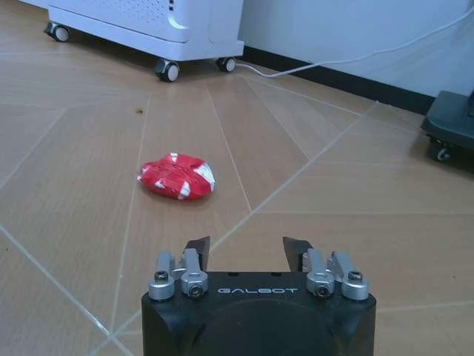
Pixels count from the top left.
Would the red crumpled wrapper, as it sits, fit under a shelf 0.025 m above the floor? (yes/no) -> No.
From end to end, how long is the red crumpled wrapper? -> Approx. 0.091 m.
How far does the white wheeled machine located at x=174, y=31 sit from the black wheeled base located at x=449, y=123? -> Approx. 0.623 m.
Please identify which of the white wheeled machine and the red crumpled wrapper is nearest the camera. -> The red crumpled wrapper.
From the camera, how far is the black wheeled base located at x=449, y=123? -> Approx. 0.546 m.
